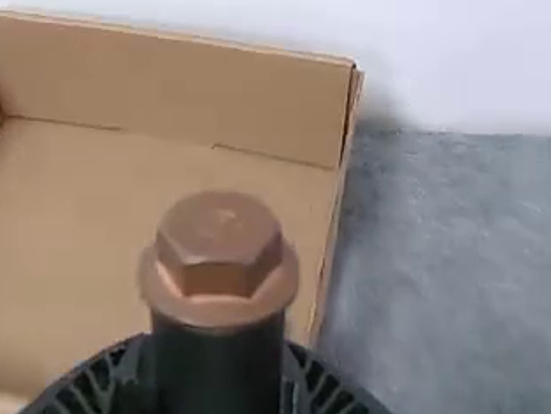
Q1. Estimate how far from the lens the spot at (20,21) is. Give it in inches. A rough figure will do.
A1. 15 in

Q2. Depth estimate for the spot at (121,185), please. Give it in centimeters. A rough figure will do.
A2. 39 cm

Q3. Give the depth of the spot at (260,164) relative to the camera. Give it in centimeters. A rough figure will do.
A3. 40 cm

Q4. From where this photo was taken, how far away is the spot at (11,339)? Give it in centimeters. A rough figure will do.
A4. 34 cm

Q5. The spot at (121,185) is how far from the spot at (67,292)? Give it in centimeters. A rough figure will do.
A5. 6 cm

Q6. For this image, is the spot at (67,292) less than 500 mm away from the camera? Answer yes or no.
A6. yes

